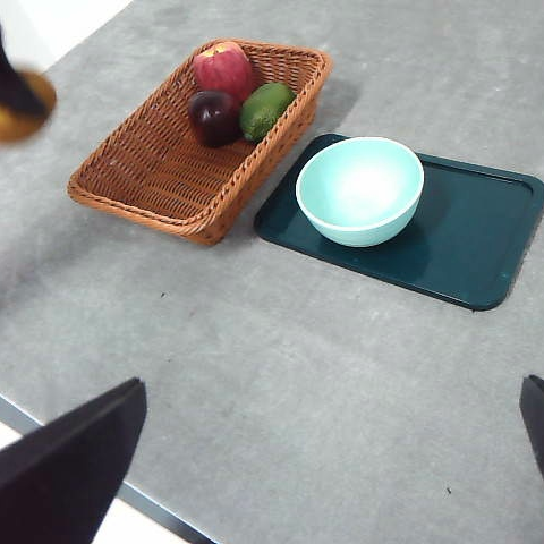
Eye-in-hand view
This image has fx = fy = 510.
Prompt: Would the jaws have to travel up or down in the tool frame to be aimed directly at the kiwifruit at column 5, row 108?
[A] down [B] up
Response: B

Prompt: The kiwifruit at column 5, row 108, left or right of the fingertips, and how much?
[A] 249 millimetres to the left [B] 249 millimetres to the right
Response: A

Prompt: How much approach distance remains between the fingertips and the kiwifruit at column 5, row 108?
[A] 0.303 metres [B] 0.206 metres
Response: A

